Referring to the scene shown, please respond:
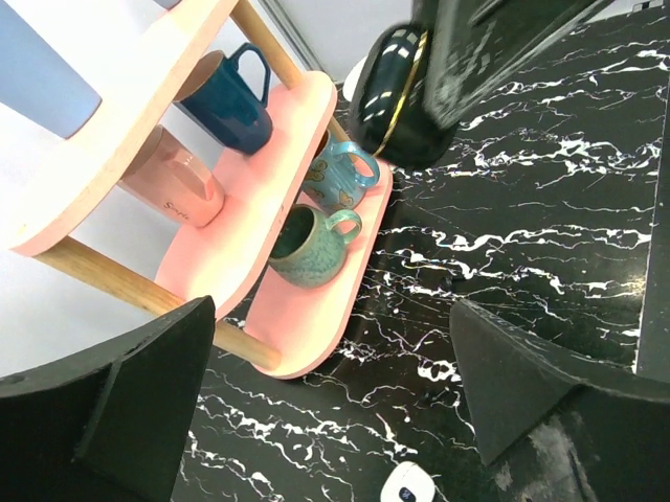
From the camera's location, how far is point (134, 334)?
104 millimetres

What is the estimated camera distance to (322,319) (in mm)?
555

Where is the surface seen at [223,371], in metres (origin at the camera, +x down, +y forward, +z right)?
(0.185, 0.645, -0.179)

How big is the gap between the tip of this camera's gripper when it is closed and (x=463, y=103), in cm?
9.1

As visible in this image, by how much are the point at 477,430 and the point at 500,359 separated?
3.0cm

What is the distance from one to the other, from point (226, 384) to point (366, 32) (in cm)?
74.4

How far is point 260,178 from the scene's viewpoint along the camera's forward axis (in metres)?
0.503

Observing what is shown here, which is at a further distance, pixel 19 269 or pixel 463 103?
pixel 19 269

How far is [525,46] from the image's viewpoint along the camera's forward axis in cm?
14.8

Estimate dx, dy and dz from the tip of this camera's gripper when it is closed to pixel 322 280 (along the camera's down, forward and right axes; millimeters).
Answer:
(17, 417, -17)

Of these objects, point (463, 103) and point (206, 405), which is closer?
point (463, 103)

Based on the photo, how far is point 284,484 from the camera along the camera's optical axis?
1.610ft

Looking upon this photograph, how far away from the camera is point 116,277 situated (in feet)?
1.254

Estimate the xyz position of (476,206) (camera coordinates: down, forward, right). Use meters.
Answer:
(-0.065, 0.549, 0.189)

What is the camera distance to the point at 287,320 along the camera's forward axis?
58.7 centimetres

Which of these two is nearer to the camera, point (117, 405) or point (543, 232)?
point (117, 405)

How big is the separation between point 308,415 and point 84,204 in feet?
1.187

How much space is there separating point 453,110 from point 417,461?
1.266ft

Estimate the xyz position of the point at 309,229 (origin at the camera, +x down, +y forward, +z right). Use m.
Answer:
(-0.036, 0.573, -0.038)

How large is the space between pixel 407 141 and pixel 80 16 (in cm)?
69.0

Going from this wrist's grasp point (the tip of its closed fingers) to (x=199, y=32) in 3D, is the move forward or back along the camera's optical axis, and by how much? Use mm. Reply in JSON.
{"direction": "forward", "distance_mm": 216}

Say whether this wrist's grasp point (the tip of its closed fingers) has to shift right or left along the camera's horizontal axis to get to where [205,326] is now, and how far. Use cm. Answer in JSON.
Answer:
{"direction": "left", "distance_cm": 4.3}

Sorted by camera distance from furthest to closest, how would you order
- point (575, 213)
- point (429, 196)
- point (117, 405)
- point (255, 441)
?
point (429, 196) > point (255, 441) > point (575, 213) > point (117, 405)

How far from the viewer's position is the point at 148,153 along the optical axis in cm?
42.8

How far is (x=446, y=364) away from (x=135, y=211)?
56.6cm

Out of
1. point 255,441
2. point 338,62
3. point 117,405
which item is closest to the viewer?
point 117,405

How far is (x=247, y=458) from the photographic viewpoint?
537 mm
